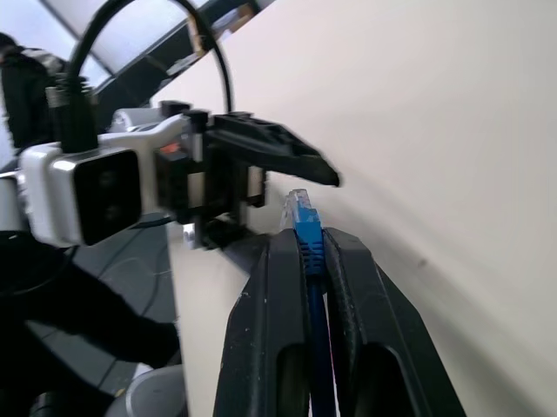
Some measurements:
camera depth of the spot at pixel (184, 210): 189 millimeters
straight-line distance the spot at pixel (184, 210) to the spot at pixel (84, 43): 90 millimeters
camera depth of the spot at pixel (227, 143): 159 millimeters
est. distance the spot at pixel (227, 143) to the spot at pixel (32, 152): 87 millimeters
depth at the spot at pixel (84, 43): 146 millimeters
